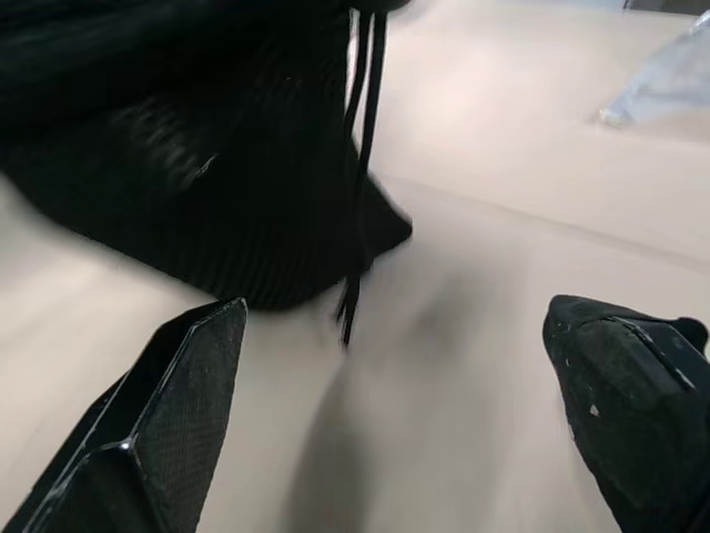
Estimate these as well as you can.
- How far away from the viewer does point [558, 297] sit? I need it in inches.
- 3.9 in
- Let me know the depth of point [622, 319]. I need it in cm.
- 7.5 cm
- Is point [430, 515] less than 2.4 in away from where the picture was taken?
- no
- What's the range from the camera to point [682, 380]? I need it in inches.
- 2.4 in
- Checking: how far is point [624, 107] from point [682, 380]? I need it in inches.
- 10.9 in
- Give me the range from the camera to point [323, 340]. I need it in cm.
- 15.5 cm
